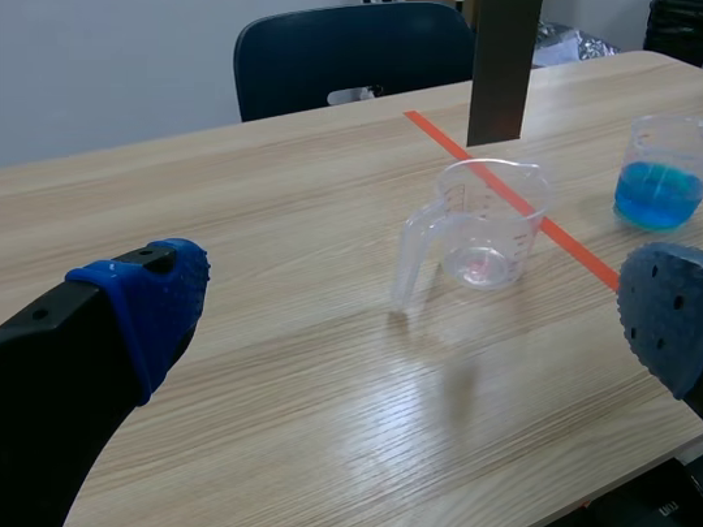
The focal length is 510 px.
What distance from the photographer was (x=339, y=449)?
1.063ft

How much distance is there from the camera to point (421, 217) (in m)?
0.397

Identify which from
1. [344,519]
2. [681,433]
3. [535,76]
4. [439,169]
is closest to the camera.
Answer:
[344,519]

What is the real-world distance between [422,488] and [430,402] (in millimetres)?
63

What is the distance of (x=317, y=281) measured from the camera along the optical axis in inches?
17.66

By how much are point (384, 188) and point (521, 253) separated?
0.200 meters

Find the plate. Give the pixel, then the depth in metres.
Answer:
[504, 40], 0.326 metres

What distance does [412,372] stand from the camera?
37.1 centimetres

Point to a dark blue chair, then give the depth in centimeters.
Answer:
[349,59], 82.9 centimeters

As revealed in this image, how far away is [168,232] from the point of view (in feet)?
1.663

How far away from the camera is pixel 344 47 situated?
0.821 m

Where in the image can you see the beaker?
(484, 223)

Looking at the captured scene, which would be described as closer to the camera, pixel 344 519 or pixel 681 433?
pixel 344 519

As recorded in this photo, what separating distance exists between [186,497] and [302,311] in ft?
0.545

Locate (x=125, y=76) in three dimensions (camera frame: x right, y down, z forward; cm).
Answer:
(-44.9, -37.4, 103.0)

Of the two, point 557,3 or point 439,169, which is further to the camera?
point 557,3

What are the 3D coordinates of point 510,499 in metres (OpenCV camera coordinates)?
(0.095, 0.140, 0.297)

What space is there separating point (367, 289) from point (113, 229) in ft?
0.869

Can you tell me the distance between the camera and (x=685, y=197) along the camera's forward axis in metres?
0.466

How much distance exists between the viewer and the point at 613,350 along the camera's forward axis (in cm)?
38.5
